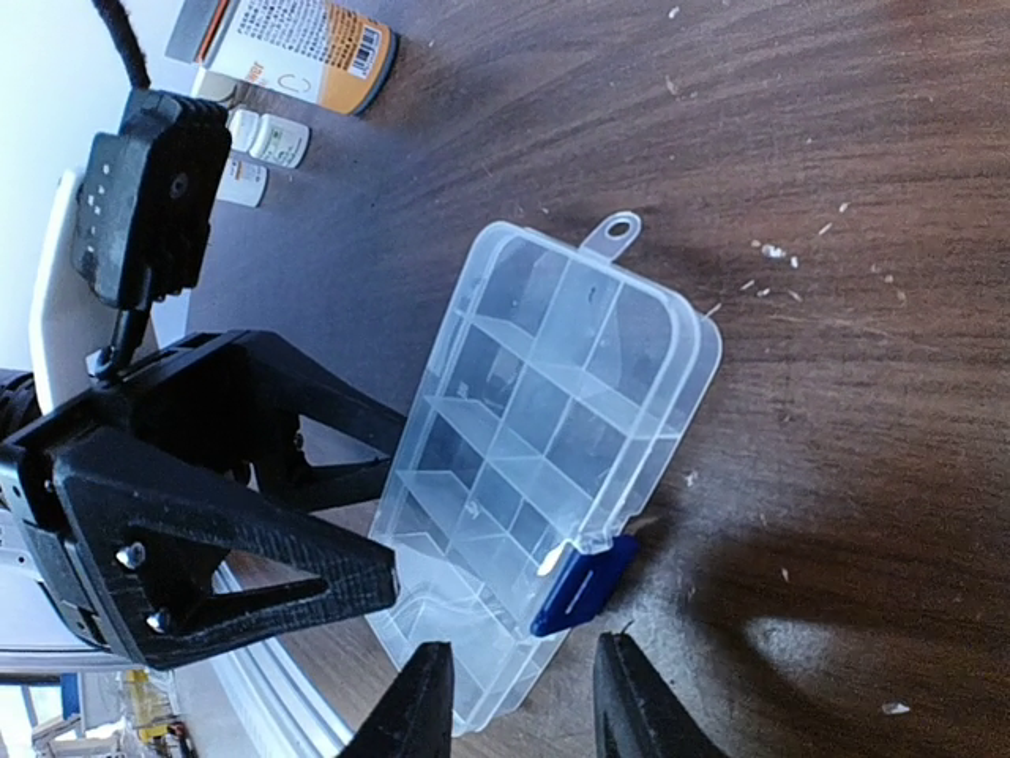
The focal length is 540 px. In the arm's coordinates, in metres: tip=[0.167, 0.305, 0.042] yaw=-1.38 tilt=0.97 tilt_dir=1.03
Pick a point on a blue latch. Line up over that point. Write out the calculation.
Blue latch: pixel (587, 583)
Spot straight below the gripper: (623, 625)
Offset right in the image ≈ -0.001 m
Offset up in the image ≈ 0.012 m
Image right, in the arm's axes = (cos(yaw), sin(yaw)) = (cos(-1.38), sin(-1.38)) = (0.190, -0.982)
Image up, in the arm's axes = (-sin(yaw), cos(yaw)) = (0.982, 0.190)
Move = offset right × image right + offset up × image up = -0.001 × (0.190, -0.982) + 0.012 × (0.982, 0.190) = (0.012, 0.003) m
Target = tip + move = (0.167, 0.305) + (0.012, 0.003) = (0.179, 0.308) m
Distance to move = √(0.012² + 0.003²) = 0.012 m
Lined up already (within 0.02 m)? 0.012 < 0.02, so yes
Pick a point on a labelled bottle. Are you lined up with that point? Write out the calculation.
Labelled bottle: pixel (275, 141)
Spot straight below the gripper: (623, 625)
Offset right in the image ≈ -0.218 m
Offset up in the image ≈ 0.234 m
Image right, in the arm's axes = (cos(yaw), sin(yaw)) = (cos(-1.38), sin(-1.38)) = (0.190, -0.982)
Image up, in the arm's axes = (-sin(yaw), cos(yaw)) = (0.982, 0.190)
Move = offset right × image right + offset up × image up = -0.218 × (0.190, -0.982) + 0.234 × (0.982, 0.190) = (0.188, 0.259) m
Target = tip + move = (0.167, 0.305) + (0.188, 0.259) = (0.355, 0.564) m
Distance to move = √(0.188² + 0.259²) = 0.320 m
Lined up (within 0.02 m)? 0.320 ≥ 0.02, so no
